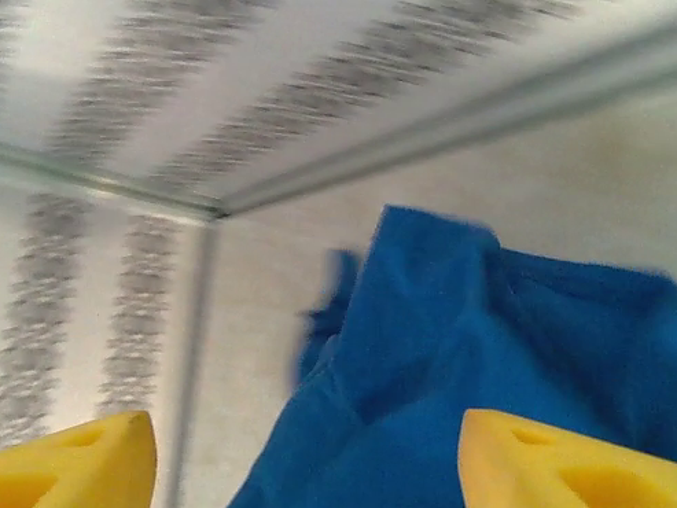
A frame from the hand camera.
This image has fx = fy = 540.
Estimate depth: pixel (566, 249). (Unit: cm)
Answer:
33.0 centimeters.
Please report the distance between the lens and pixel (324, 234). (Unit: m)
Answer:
0.538 meters.
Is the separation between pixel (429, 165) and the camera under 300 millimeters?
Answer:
No.
